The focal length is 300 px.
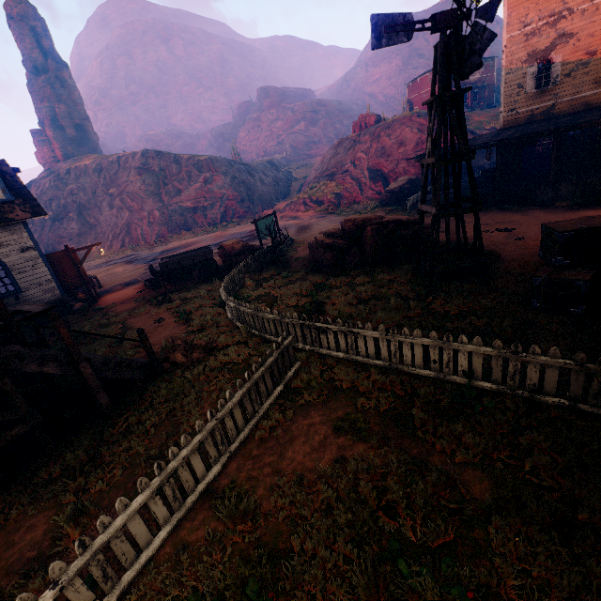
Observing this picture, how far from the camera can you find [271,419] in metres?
5.75

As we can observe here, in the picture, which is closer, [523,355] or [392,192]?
[523,355]

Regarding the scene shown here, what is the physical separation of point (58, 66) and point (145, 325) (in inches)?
2999

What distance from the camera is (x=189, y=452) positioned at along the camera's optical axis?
14.2 ft

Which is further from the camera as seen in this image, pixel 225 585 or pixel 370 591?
pixel 225 585

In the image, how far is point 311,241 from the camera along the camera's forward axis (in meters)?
13.4

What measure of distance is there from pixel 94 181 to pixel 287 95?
52.9 m

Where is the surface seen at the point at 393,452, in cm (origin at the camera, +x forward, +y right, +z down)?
(451, 140, 228)

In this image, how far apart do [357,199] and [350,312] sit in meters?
28.0

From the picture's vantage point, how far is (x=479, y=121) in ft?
121

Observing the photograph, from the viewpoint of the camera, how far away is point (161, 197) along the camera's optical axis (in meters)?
42.7

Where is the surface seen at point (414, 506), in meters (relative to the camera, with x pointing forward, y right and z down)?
(3.71, 1.41, 2.54)

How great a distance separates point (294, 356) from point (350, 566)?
4.57m

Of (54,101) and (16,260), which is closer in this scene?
(16,260)

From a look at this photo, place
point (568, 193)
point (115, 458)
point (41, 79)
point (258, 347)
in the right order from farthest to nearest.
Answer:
1. point (41, 79)
2. point (568, 193)
3. point (258, 347)
4. point (115, 458)

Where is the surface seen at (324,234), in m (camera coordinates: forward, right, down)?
(13.40, 1.07, -2.95)

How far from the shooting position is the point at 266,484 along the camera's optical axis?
4.55m

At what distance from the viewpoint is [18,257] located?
14.2 m

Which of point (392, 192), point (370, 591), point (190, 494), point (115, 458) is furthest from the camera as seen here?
point (392, 192)

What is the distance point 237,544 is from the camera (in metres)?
3.87

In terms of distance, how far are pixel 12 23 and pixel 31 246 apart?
72222 millimetres

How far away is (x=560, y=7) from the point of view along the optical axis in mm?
15820

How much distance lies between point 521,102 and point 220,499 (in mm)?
24966
